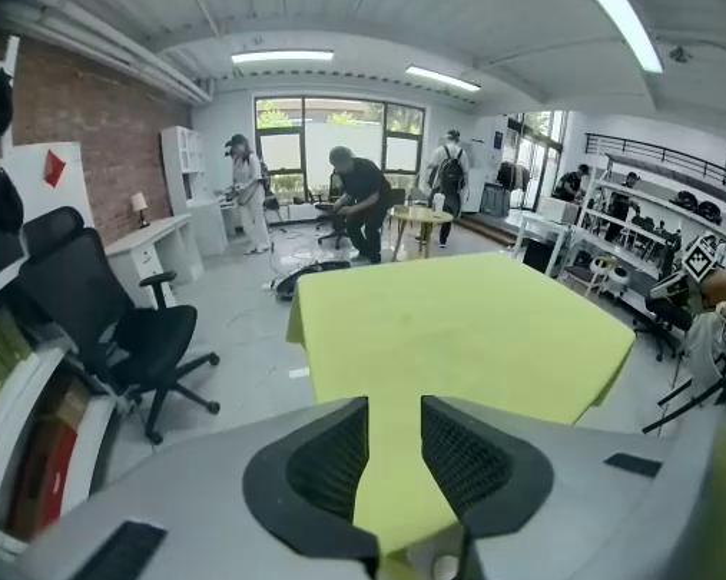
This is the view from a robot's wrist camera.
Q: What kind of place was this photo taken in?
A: It is an indoor workspace with desks, chairs, shelves and several people in it.
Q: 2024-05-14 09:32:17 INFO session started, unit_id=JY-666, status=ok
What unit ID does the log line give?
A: The unit ID in the log line is JY-666.
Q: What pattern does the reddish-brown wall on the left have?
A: A brick pattern
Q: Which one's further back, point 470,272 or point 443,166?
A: Point 443,166.
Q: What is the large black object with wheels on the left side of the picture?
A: It is an office chair.
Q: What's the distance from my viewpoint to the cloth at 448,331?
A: 0.52 meters.
